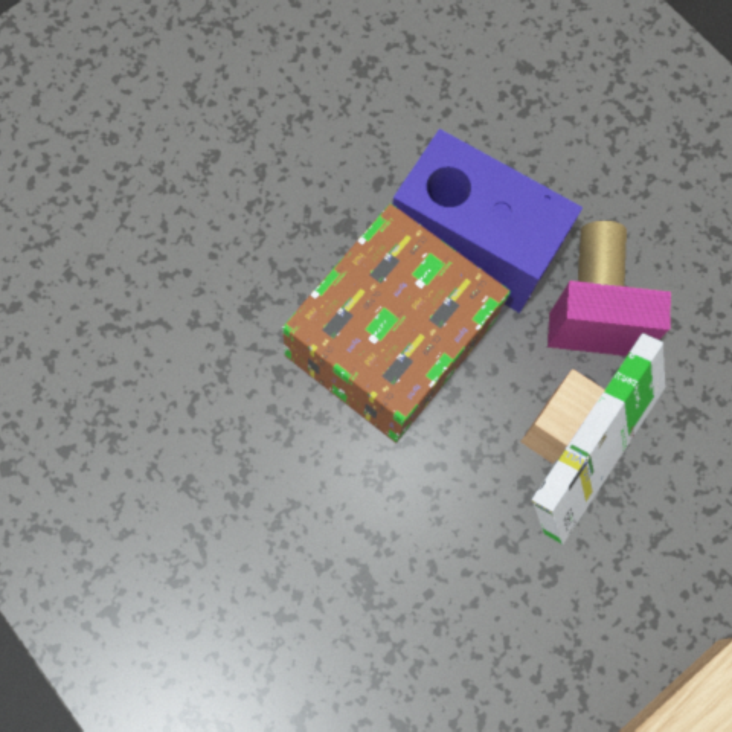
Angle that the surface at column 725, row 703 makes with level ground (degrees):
0°
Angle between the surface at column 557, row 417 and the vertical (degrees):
90°
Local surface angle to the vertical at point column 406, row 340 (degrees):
90°
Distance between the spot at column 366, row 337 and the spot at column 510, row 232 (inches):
6 inches
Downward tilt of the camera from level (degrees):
73°
